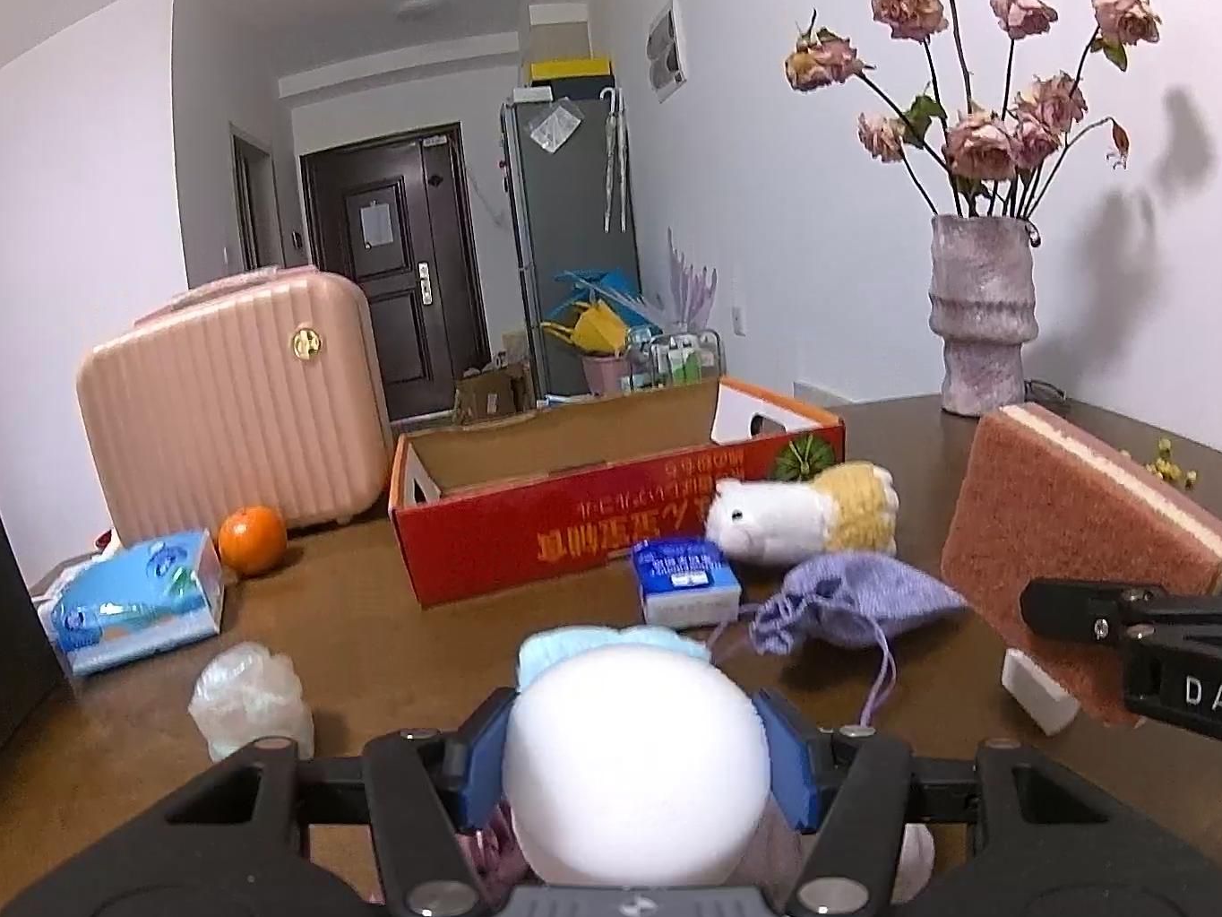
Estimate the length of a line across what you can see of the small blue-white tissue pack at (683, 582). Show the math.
Real size: about 5.6 cm
Endpoints: (638, 588), (736, 577)
Apparent size = sqrt((736 - 638)^2 + (588 - 577)^2) = 99 px
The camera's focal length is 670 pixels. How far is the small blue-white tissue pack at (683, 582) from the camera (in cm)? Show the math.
Distance from the camera = focal length * real size / apparent size = 670 * 5.6 / 99 = 37.9 cm
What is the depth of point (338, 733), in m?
0.315
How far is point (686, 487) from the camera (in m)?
0.458
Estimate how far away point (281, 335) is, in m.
0.514
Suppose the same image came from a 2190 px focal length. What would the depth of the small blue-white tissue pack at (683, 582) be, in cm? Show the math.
Distance from the camera = focal length * real size / apparent size = 2190 * 5.6 / 99 = 123.9 cm
